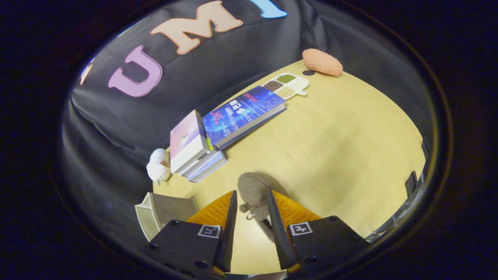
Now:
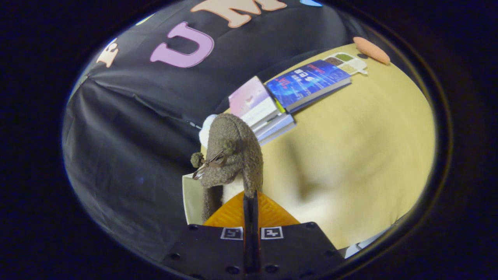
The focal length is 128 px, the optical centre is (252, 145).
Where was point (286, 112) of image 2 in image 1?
[216, 149]
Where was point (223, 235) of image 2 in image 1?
on the gripper
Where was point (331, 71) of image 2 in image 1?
[264, 99]
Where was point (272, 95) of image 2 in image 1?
[205, 132]
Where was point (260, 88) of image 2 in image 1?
[194, 124]
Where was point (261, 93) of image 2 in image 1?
[194, 130]
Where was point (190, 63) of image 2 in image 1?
[140, 93]
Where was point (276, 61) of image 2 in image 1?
[219, 91]
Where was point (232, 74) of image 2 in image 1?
[177, 105]
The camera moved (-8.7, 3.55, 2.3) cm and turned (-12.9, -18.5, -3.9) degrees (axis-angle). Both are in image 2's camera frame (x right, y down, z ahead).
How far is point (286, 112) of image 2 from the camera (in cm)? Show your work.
In image 1: (216, 149)
Lens distortion: too large to triangulate
Depth by eye ~ 36.1 cm
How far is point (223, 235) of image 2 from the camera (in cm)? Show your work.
In image 1: it moves with the camera, so can't triangulate
Depth by eye ~ 5.9 cm
